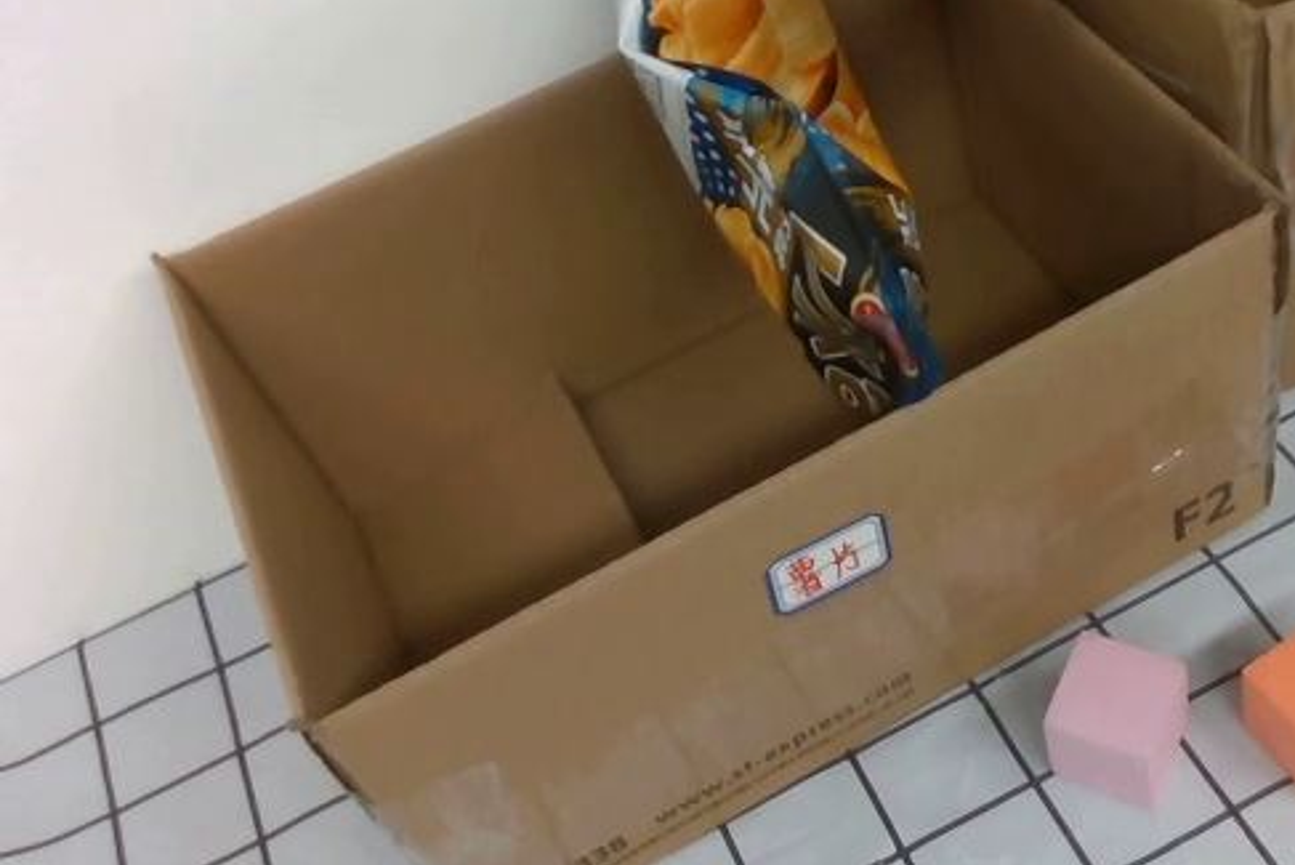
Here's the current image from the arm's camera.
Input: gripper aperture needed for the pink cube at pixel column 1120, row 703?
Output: About 4.1 centimeters.
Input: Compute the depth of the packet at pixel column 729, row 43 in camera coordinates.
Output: About 47.7 centimeters.
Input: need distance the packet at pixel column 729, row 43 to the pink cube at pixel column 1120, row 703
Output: About 23.7 centimeters.
